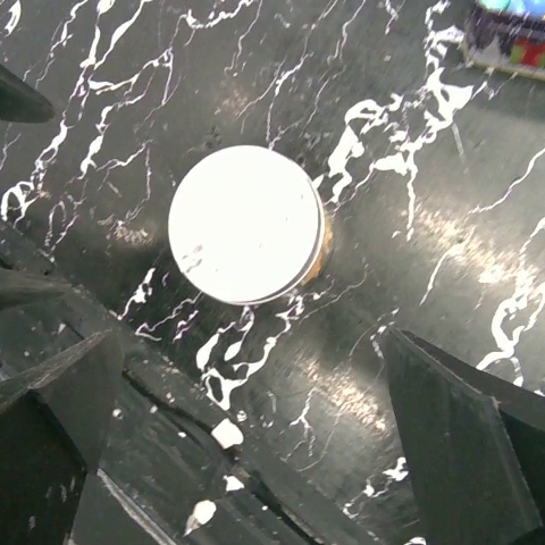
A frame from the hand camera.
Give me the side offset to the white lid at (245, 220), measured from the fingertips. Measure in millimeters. 3 millimetres left
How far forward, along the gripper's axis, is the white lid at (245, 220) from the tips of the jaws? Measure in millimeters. 106 millimetres
